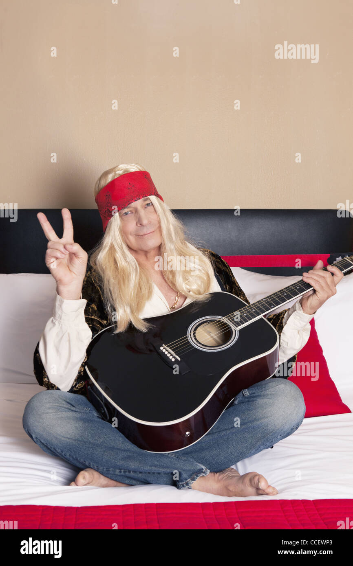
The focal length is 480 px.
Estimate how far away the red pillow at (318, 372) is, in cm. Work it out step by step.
Edge pixels: (312, 319), (350, 413)
Actual size ≈ 35.3 cm
Size in pixels = √((350 - 312)² + (413 - 319)²) = 101 px
Distance from the camera = focal length × actual size / size in pixels = 480 × 35.3 / 101 = 167.8 cm
